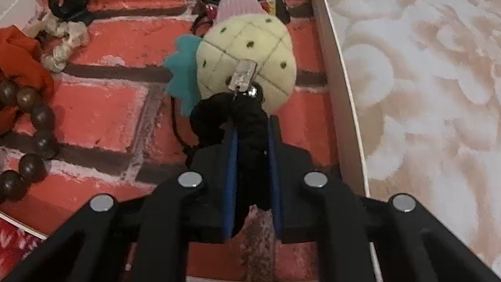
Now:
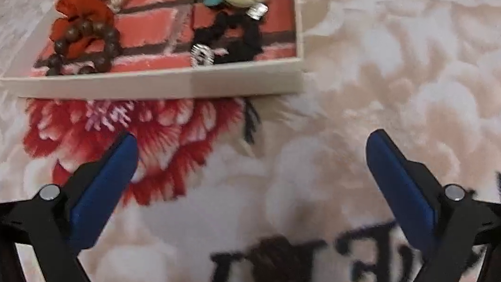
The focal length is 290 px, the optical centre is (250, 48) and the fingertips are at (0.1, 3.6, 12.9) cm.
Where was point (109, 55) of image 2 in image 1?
[40, 156]
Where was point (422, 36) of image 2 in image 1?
[499, 184]
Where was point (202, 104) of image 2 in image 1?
out of view
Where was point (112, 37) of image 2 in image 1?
[42, 126]
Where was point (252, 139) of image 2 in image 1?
out of view
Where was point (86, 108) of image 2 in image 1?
[17, 235]
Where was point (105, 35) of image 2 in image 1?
[34, 116]
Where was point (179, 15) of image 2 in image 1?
[149, 102]
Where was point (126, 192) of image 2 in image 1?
out of view
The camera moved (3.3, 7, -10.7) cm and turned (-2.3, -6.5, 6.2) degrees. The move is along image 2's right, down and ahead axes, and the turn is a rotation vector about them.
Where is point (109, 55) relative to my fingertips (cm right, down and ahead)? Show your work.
Match in image 1: (40, 156)
Lens distortion: too large to triangulate
Depth ≈ 26.2 cm
Right of the camera ≈ -13.9 cm
Down from the camera ≈ 0.7 cm
Offset = (right, down, depth) − fingertips = (-13.9, 0.7, 26.2) − (0.1, 3.6, 12.9) = (-14.0, -2.9, 13.3) cm
Is that point where the fingertips would close? no
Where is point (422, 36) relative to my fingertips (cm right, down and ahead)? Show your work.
Match in image 1: (499, 184)
Lens distortion: too large to triangulate
Depth ≈ 20.9 cm
Right of the camera ≈ 14.1 cm
Down from the camera ≈ -1.0 cm
Offset = (right, down, depth) − fingertips = (14.1, -1.0, 20.9) − (0.1, 3.6, 12.9) = (14.0, -4.6, 8.0) cm
Is that point where the fingertips would close? no
